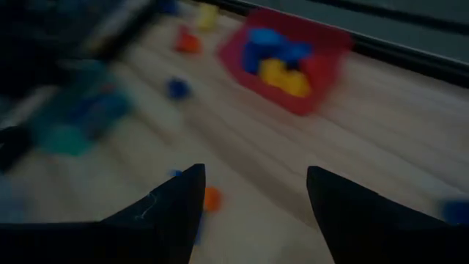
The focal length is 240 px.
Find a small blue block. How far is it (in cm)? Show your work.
Pixel: (178, 87)
Edges: (167, 88), (188, 88)
Span in the image = 188 - 167 = 21 px
Physical span ≈ 4.2 cm
Distance from the camera = focal length × physical span / span in the image = 240 × 4.2 / 21 = 48.0 cm
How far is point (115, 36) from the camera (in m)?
0.627
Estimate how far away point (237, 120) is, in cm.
40.5
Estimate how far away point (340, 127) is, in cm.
34.3
